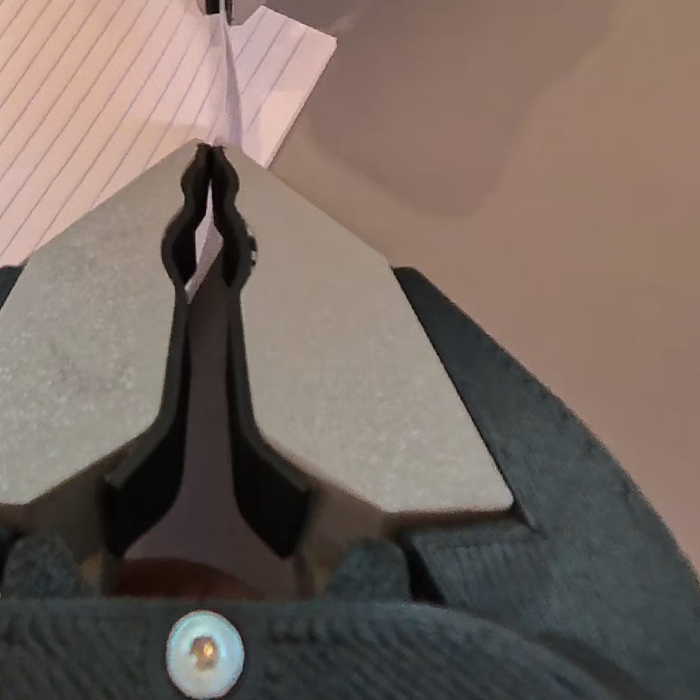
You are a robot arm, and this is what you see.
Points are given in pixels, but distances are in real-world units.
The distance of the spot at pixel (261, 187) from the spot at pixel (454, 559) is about 6.7 cm.
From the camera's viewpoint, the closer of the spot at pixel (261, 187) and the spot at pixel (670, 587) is the spot at pixel (670, 587).
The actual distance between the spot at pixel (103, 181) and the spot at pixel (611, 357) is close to 13.1 cm.
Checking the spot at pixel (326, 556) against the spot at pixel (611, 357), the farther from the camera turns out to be the spot at pixel (611, 357).
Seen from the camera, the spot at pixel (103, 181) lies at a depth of 15.5 cm.
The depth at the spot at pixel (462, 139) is 16.9 cm.
